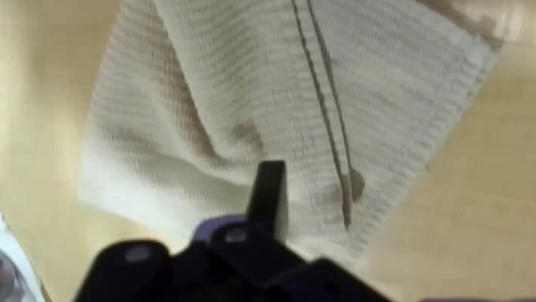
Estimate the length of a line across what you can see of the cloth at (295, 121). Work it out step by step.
Physical size: about 19.5 cm
Edge pixels: (124, 1), (402, 196)
Size in the image = sqrt((402 - 124)^2 + (196 - 1)^2) = 340 px
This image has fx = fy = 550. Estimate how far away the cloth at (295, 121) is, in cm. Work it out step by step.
Distance = focal length * physical size / size in the image = 550 * 19.5 / 340 = 31.5 cm
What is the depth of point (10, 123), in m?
0.36
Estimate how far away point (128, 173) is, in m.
0.34
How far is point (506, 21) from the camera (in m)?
0.30
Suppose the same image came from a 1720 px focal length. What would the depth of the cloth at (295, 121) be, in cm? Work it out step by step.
Distance = focal length * physical size / size in the image = 1720 * 19.5 / 340 = 98.6 cm
